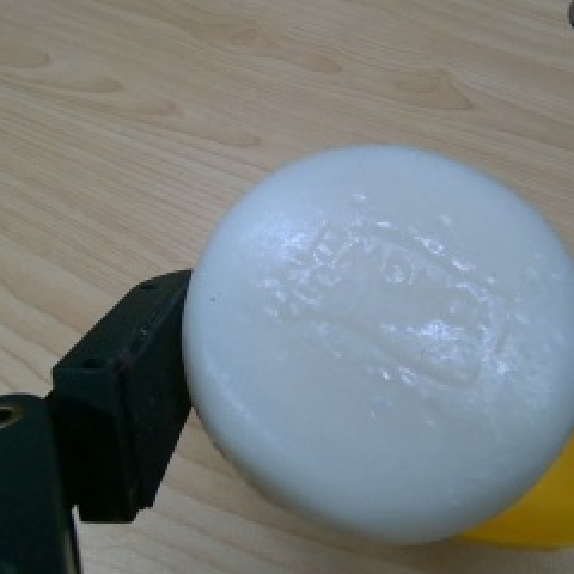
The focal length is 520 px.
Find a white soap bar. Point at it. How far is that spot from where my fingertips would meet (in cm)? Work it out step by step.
Where the fingertips would meet: pixel (372, 317), depth ≈ 11.2 cm
White soap bar: pixel (391, 328), depth ≈ 7.5 cm
Forward = object depth - fingertip depth = 7.5 - 11.2 = -3.7 cm
Right of the fingertips ≈ 0.0 cm
Down from the fingertips ≈ 0.0 cm
Distance = √(forward² + right² + down²) = √((-3.7)² + 0.0² + 0.0²) = 3.7 cm
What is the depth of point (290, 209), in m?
0.082
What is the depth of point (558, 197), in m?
0.219
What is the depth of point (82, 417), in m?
0.067
